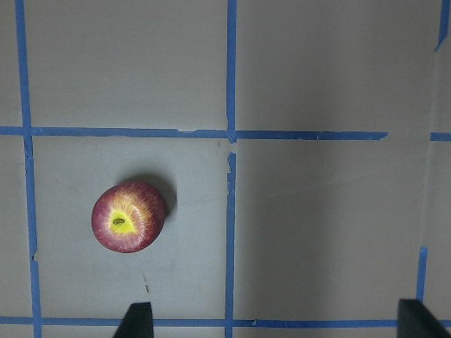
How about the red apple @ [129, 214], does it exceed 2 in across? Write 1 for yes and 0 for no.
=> 1
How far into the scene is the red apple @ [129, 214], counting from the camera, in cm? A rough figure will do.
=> About 42 cm
